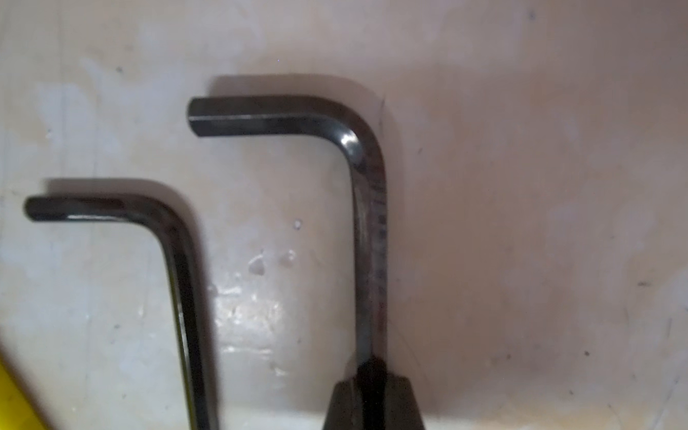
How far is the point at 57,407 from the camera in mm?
107

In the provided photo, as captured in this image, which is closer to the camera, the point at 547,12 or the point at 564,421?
the point at 547,12

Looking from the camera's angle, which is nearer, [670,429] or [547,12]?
[547,12]

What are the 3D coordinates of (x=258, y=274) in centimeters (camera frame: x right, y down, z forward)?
(-2.2, 1.5, 9.3)

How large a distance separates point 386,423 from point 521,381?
0.144 ft

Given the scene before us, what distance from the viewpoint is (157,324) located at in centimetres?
9.8

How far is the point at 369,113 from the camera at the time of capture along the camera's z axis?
0.081 metres

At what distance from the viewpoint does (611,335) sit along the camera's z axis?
0.090 meters

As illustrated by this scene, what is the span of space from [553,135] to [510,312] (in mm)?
44

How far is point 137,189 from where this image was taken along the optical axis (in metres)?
0.089

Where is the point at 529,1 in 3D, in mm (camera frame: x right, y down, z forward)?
(41, -44, 73)

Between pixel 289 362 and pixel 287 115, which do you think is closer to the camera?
pixel 287 115

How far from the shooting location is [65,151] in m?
0.088

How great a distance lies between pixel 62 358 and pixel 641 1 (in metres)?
0.169

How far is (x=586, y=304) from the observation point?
0.088 meters

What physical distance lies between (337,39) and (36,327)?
10.8 cm

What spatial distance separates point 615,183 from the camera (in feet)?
0.264
